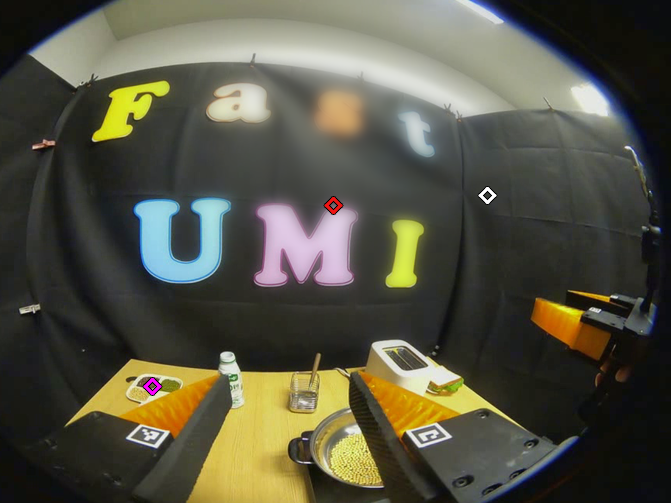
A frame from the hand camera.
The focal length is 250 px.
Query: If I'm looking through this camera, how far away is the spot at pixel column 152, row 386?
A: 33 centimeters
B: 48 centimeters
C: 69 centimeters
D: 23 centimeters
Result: B
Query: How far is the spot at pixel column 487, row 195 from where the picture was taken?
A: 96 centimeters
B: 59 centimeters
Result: A
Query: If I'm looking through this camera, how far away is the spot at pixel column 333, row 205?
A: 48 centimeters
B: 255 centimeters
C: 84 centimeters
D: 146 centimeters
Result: C
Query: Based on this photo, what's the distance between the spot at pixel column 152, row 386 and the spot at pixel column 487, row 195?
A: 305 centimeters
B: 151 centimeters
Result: B
